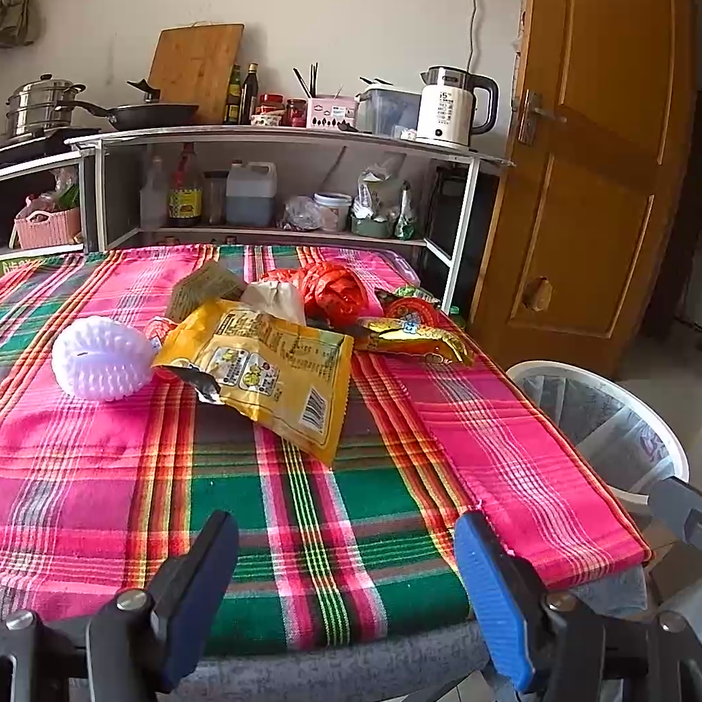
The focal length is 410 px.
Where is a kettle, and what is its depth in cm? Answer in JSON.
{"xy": [445, 120], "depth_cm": 84.1}
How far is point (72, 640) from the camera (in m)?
0.06
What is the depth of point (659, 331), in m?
2.29
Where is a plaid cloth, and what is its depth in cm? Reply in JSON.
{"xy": [43, 525], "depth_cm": 15.8}
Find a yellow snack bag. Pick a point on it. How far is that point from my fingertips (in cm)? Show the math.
Where the fingertips would meet: pixel (343, 518), depth ≈ 13.1 cm
Yellow snack bag: pixel (285, 374), depth ≈ 23.4 cm
Forward = object depth − fingertip depth = 23.4 − 13.1 = 10.3 cm
Right of the fingertips ≈ -3.3 cm
Down from the fingertips ≈ -5.5 cm
Straight-line distance = √(forward² + right² + down²) = √(10.3² + (-3.3)² + (-5.5)²) = 12.1 cm
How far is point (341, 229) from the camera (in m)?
1.28
